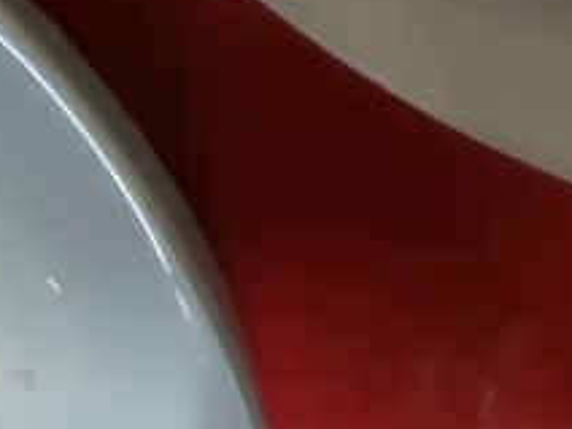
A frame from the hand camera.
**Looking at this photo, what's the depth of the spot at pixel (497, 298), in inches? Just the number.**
4.1

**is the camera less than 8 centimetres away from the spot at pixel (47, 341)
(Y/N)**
N

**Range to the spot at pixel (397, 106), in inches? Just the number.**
3.8

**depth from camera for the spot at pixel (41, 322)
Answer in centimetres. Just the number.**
11.9

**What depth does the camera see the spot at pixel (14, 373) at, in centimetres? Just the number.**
12.4

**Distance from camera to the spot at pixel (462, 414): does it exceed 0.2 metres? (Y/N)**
N

